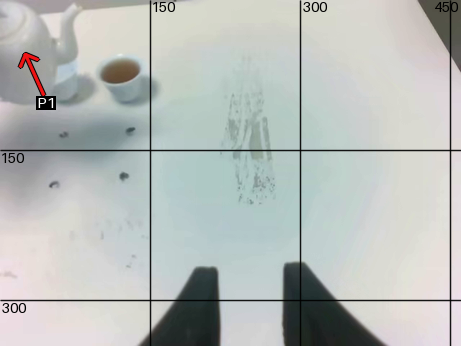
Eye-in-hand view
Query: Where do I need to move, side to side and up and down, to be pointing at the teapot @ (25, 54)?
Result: Left by 178 millimetres, then up by 27 millimetres
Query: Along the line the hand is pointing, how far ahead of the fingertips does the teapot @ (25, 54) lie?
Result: 289 millimetres
